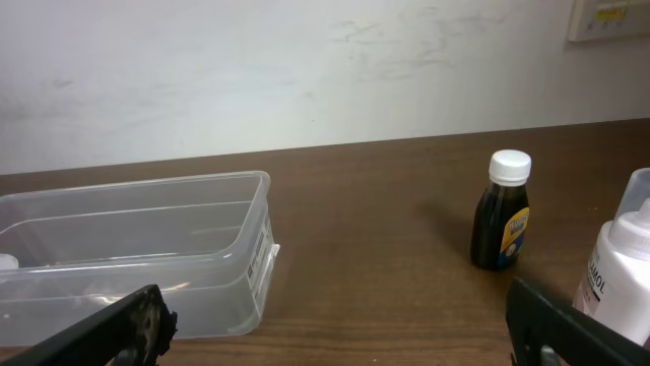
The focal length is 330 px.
Give me the range from the camera to the white cap at pixel (510, 168). In mm, please. Roughly is fine. -> 267 mm
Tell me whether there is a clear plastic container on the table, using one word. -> Yes
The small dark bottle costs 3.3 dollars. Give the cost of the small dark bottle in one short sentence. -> The small dark bottle costs 3.3 dollars.
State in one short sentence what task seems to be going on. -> The gripper may be about to pick up a bottle and put it in the clear bin.
how far between the white cap at pixel (510, 168) and the point at (167, 107)
In mm, please. Roughly is fine. -> 597 mm
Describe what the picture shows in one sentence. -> A gripper's dark fingers reach over a brown wooden table holding a clear plastic bin, a dark bottle with a white cap and a white bottle, with a pale wall behind.
